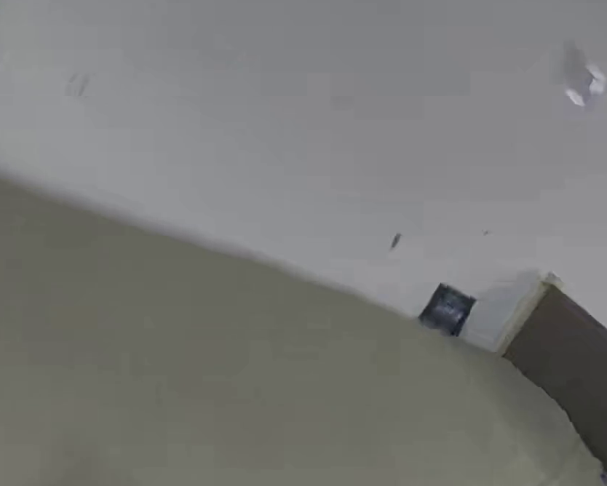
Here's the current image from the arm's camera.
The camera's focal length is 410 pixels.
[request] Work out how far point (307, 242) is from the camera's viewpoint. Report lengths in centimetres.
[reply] 116.3 cm.
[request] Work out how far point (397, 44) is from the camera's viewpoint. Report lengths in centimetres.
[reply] 102.7 cm.
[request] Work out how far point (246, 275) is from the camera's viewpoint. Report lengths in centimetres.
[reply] 100.4 cm.
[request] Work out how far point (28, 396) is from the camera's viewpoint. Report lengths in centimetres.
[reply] 36.2 cm.
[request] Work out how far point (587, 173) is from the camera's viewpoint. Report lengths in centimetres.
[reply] 124.3 cm.
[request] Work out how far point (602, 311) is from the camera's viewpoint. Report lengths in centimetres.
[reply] 146.1 cm.
